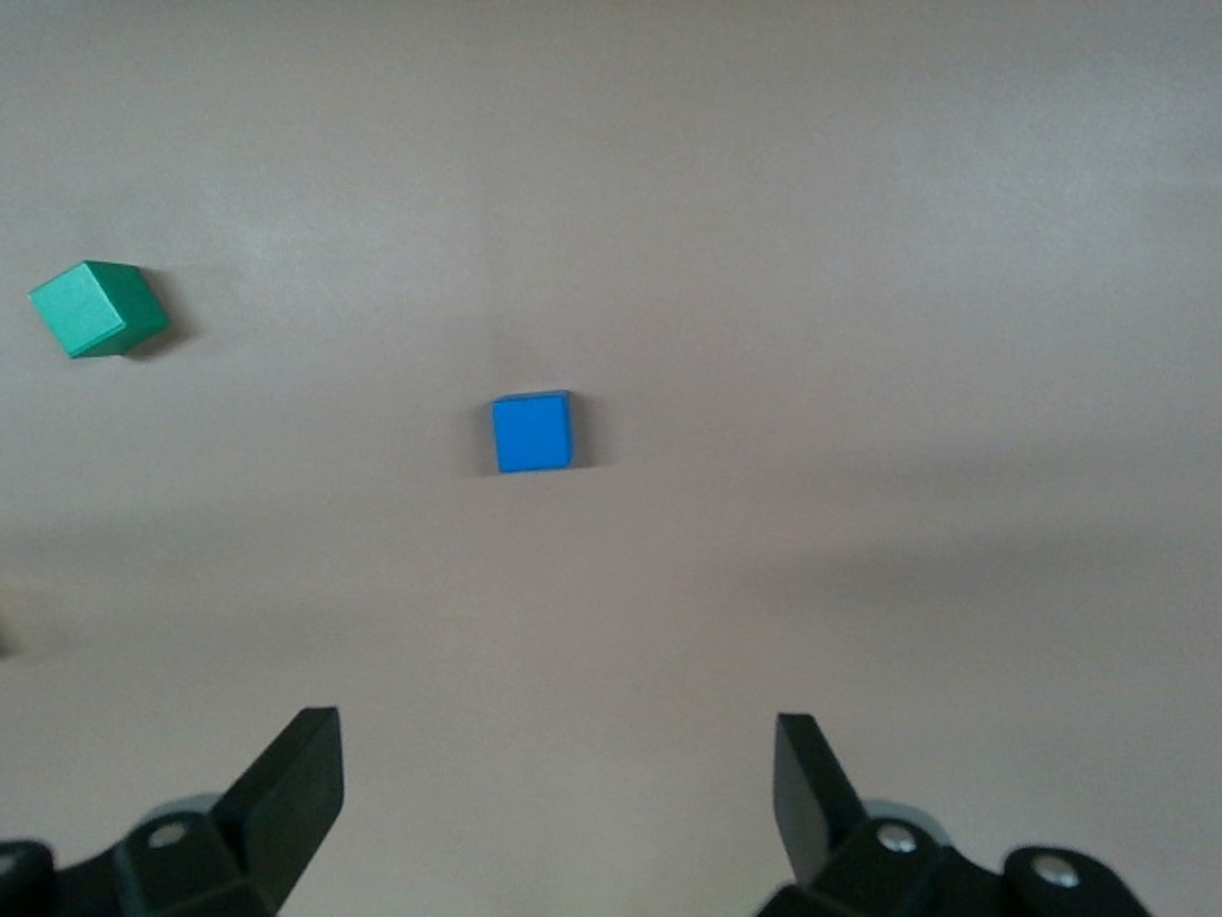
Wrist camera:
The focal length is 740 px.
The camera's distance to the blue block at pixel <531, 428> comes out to 49.8 cm.
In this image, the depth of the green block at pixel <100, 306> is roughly 48.2 cm.
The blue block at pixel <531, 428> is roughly 5.0 cm across.
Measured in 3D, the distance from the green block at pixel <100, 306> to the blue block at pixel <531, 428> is 29.4 cm.
